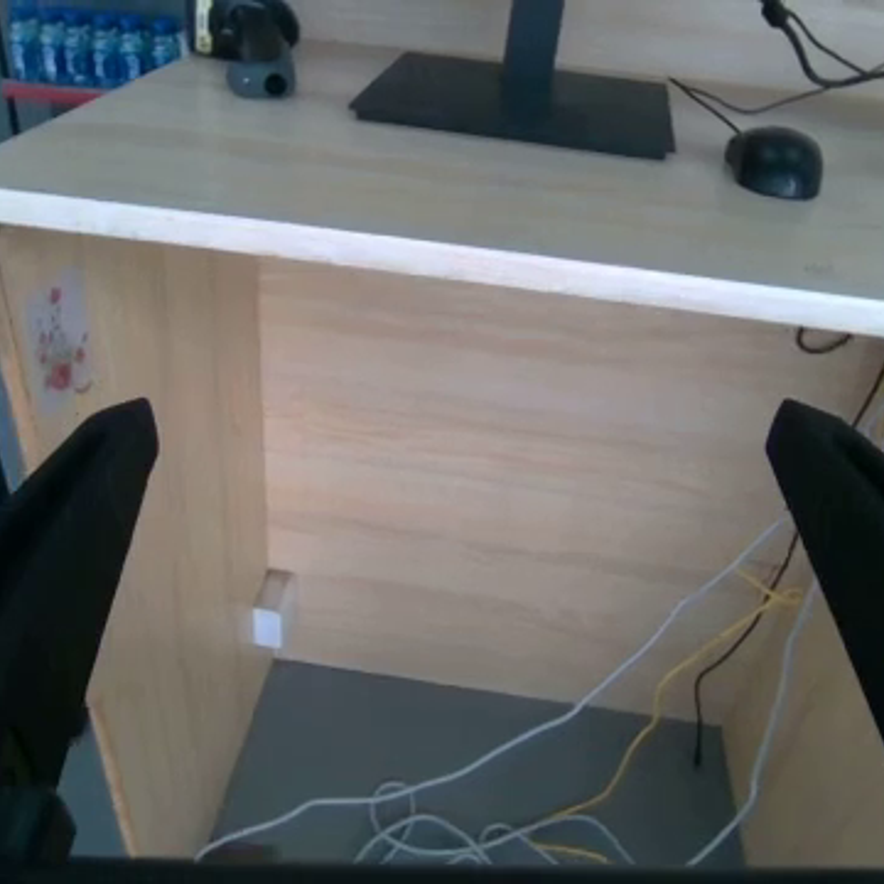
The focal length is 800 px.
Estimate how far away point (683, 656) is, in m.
1.085
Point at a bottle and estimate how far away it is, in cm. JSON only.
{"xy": [106, 38], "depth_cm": 125.8}
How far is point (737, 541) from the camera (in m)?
0.969
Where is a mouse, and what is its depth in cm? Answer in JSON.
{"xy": [772, 155], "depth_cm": 45.9}
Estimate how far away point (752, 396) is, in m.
0.857
